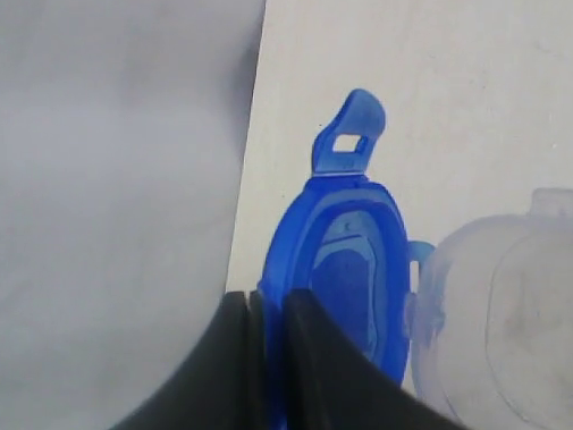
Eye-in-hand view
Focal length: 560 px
### Where along the depth axis is the spot at (42, 159), counting from the camera?
Options: 16.1 in | 29.2 in | 8.8 in
16.1 in

### how far is the spot at (516, 42) from the spot at (548, 24) in real life
0.7 in

### The spot at (548, 24) vs the spot at (246, 87), which is nearer the lens?
Options: the spot at (548, 24) | the spot at (246, 87)
the spot at (548, 24)

### Length of the straight line joining the spot at (20, 79) and the spot at (194, 296)?
Options: 5.1 in | 9.2 in
9.2 in

### closer one? the spot at (516, 42) / the spot at (194, 296)
Options: the spot at (194, 296) | the spot at (516, 42)
the spot at (516, 42)

### So how far away from us is the spot at (20, 79) in this picture?
Options: 5.2 in | 8.9 in | 15.3 in
15.3 in

### How far back from the lens is the spot at (313, 41)?
Options: 17.7 in | 11.4 in | 27.6 in
17.7 in

### How far apart, point to point, are the spot at (42, 159) and the spot at (246, 87)?
Options: 26.8 in | 14.1 in | 7.5 in
7.5 in

